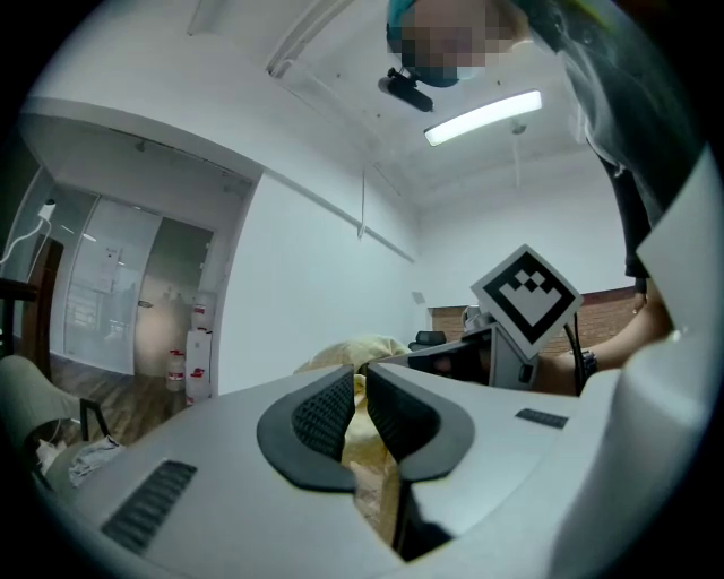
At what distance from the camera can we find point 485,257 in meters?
2.04

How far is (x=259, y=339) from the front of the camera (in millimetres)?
922

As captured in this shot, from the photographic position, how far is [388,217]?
210.5 centimetres

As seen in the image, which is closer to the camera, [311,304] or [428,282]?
[311,304]

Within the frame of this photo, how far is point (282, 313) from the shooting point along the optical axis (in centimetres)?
105.6

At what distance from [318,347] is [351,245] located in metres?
0.96

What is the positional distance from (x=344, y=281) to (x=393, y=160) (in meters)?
1.79

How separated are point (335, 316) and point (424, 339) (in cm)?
113.1

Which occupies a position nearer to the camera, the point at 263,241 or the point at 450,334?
the point at 263,241

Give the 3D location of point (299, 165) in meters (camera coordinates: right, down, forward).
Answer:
(-0.492, -0.969, 1.188)

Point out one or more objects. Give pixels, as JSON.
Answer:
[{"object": "strip lamp", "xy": [485, 117]}]

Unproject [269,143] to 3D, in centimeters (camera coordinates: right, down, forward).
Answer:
(-68.6, -108.2, 99.3)

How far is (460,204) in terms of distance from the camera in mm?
2355

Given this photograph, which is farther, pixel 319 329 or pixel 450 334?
pixel 450 334

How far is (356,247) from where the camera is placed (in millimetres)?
1676

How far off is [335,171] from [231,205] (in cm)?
219.0

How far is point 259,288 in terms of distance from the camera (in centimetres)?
96.7

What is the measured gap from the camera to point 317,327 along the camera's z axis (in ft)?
4.05
